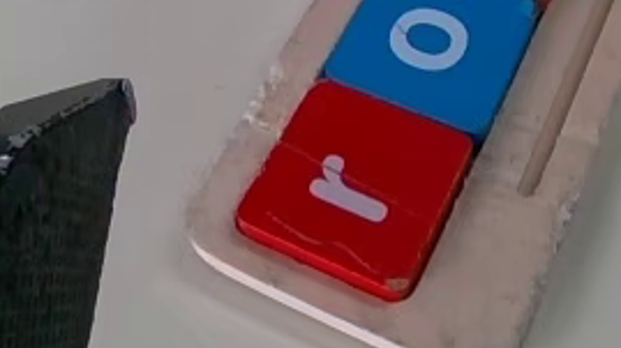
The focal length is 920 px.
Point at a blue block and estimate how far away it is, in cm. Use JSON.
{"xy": [432, 42], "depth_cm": 16.7}
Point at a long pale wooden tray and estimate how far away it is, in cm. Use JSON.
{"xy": [462, 323], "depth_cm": 14.3}
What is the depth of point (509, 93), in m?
0.165
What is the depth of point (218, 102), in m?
0.173
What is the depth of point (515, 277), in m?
0.146
